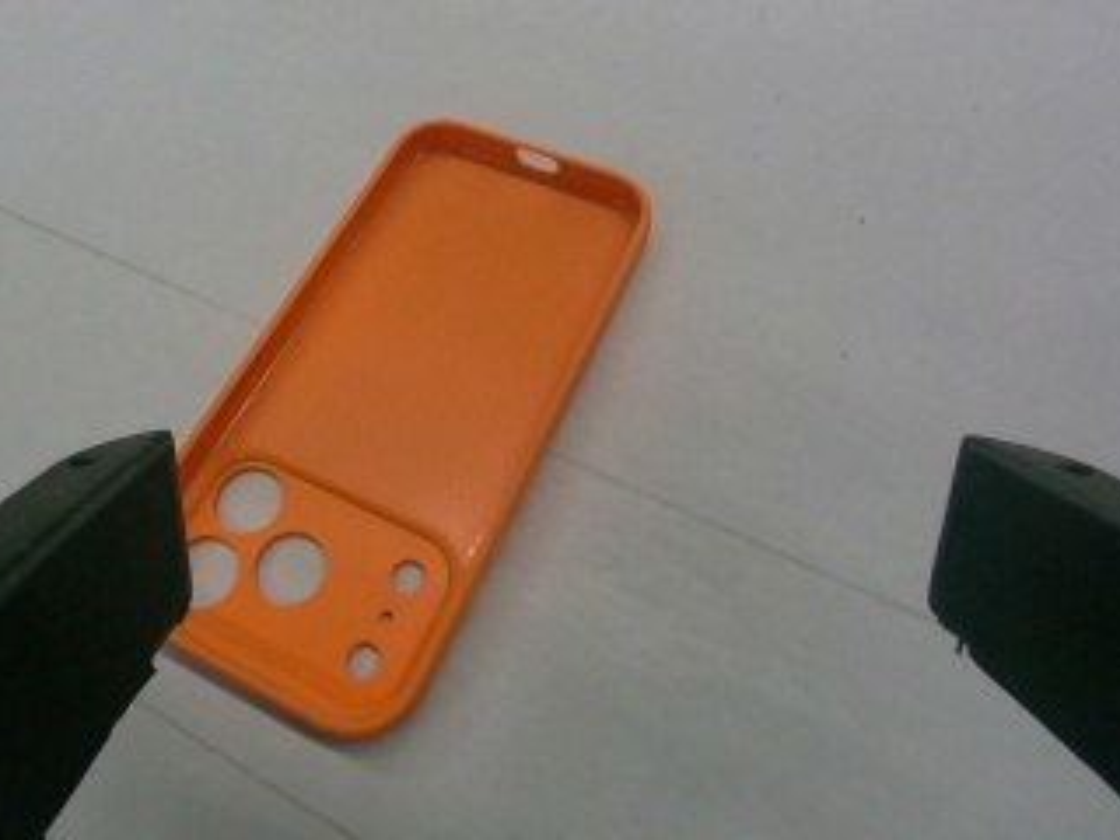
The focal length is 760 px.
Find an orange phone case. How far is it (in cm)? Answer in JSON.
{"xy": [390, 400], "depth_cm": 19.1}
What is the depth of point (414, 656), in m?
0.165
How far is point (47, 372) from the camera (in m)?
0.203
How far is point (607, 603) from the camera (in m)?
0.169
